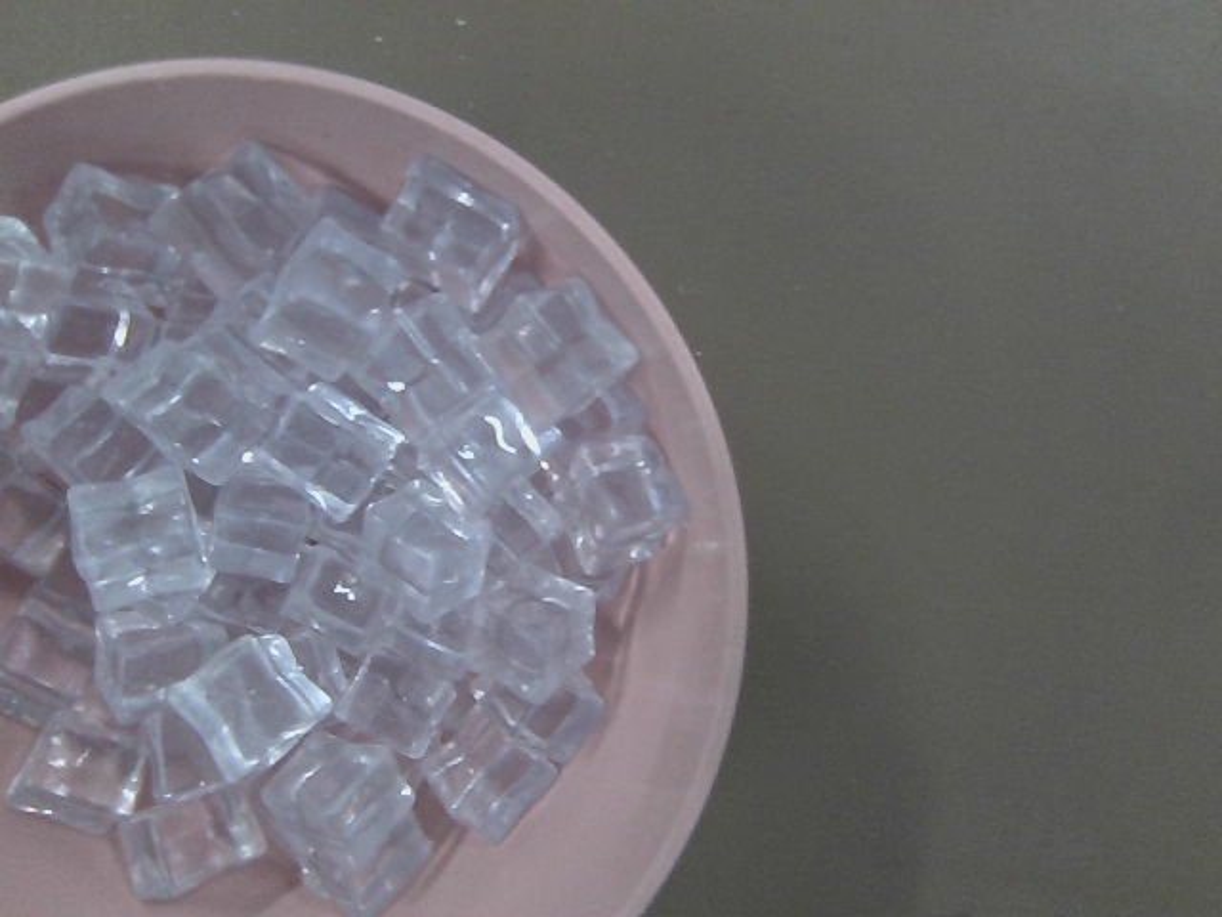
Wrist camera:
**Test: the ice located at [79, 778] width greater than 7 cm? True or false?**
false

